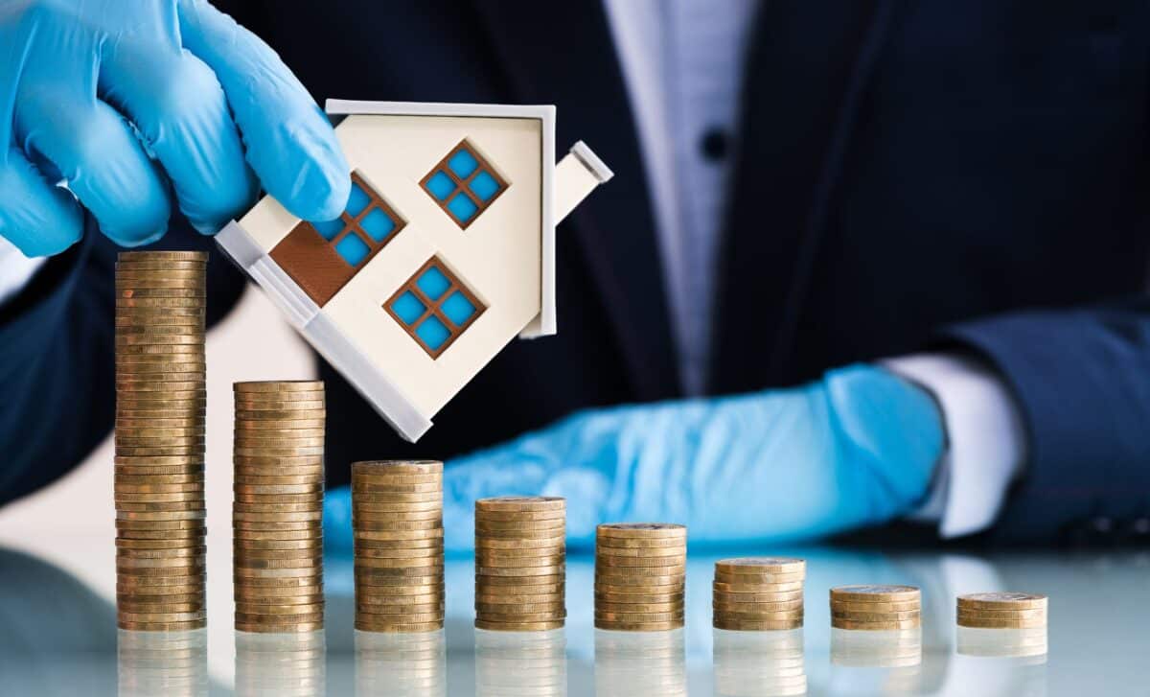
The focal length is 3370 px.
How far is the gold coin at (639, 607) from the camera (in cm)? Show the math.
Opposite edges: (594, 608), (684, 607)
True span ≈ 2.3 cm
Span in the image = √((684 − 594)² + (608 − 607)²) = 90 px
Depth = focal length × true span / span in the image = 3370 × 2.3 / 90 = 86.1 cm
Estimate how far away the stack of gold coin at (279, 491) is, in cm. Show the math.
Opposite edges: (279, 380), (279, 634)
True span ≈ 6.5 cm
Span in the image = 634 − 380 = 254 px
Depth = focal length × true span / span in the image = 3370 × 6.5 / 254 = 86.2 cm
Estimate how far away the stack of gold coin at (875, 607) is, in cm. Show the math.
Opposite edges: (829, 607), (921, 607)
True span ≈ 2.3 cm
Span in the image = 921 − 829 = 92 px
Depth = focal length × true span / span in the image = 3370 × 2.3 / 92 = 84.2 cm
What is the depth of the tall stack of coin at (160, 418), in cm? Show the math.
Opposite edges: (160, 251), (160, 631)
True span ≈ 9.8 cm
Span in the image = 631 − 251 = 380 px
Depth = focal length × true span / span in the image = 3370 × 9.8 / 380 = 86.9 cm
